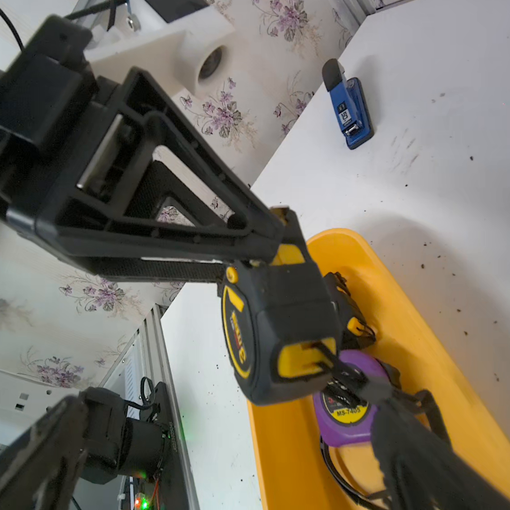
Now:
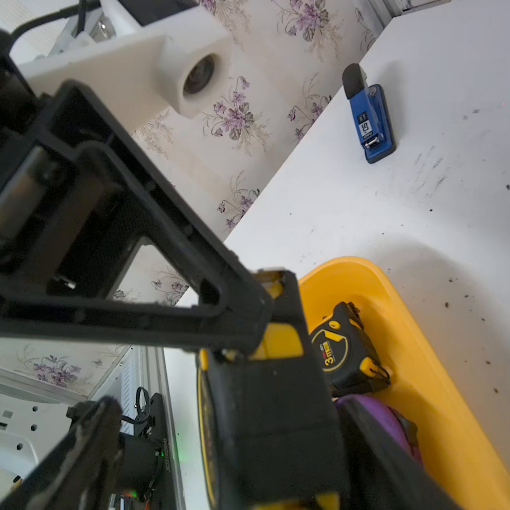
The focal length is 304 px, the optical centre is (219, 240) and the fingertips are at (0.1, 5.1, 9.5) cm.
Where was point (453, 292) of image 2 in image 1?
[428, 255]
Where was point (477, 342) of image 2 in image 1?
[449, 295]
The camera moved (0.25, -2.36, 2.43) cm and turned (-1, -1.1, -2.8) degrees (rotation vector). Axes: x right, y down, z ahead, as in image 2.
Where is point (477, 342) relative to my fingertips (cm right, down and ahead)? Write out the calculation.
Same point in image 1: (449, 295)
Lens distortion: small
Corrected for the turn = (449, 295) rotated by (1, 1.1, 2.8) degrees = (455, 302)
Shift in y = 302 - 342 = -40 px
Pixels from centre = 302 - 240 = 62 px
Depth = (focal length * move down - pixels from centre * move ahead) / shift = (304 * (-2.36) - 62 * 2.43) / (-40) = (-717.44 - 150.66) / (-40) = -868.1 / (-40) = 21.7 cm
Right of the camera: about 18.4 cm
Down from the camera: about 6.8 cm
From the fingertips = (right, down, depth) - fingertips = (18.4, 6.8, 21.7) - (0.1, 5.1, 9.5) = (18.3, 1.7, 12.2) cm
Between the fingers? no
